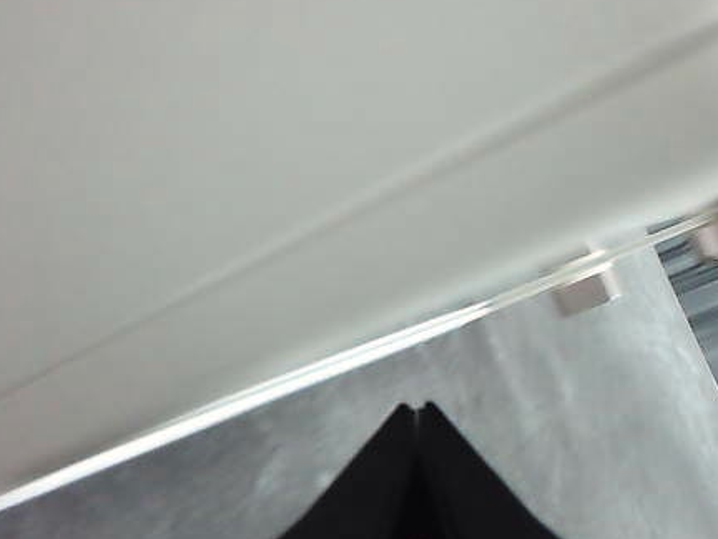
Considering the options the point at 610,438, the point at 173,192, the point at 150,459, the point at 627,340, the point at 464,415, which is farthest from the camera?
the point at 627,340

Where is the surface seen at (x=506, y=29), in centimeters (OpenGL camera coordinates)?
(1.4, 2.2, -6.9)

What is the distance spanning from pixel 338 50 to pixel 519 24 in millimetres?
19

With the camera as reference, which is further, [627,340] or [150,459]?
[627,340]

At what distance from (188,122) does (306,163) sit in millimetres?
17

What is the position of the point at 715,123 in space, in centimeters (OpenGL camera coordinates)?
(3.1, 1.3, -6.4)

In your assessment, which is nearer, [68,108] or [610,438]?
[68,108]

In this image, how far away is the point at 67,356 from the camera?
107 mm

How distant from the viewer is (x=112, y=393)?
106mm

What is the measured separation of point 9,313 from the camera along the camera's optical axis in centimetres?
11.1

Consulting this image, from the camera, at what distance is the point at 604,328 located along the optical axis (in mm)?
659

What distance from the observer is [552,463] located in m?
0.470

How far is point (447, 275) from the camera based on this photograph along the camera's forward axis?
8.0cm

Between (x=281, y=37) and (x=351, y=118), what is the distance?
1.2cm

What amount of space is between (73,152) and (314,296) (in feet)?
0.126

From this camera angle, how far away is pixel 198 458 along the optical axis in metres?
0.261

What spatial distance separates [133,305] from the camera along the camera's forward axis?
0.099 metres

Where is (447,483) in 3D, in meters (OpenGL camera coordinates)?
(0.011, -0.026, -0.092)

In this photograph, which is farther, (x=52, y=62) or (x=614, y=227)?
(x=52, y=62)

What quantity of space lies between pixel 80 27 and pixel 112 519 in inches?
6.82

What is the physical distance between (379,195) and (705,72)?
3.4 cm

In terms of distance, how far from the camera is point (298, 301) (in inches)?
3.48

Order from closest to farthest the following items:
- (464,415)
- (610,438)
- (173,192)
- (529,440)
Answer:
(173,192), (464,415), (529,440), (610,438)
